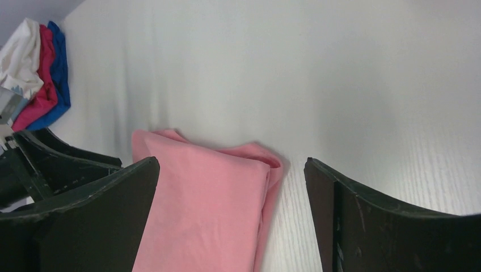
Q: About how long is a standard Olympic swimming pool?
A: 50 metres
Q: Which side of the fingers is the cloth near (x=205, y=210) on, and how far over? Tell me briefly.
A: Estimate: 3.8 cm left.
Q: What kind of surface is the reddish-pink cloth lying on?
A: A plain, pale grey surface
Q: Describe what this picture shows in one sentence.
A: A folded reddish-pink cloth lies on a pale surface between two dark gripper fingers, with white, red and blue fabric in the top left corner.
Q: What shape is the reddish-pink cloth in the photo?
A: It is roughly rectangular, with uneven folded edges.
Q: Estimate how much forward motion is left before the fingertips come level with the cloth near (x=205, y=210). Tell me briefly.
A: Close to 4.8 cm.
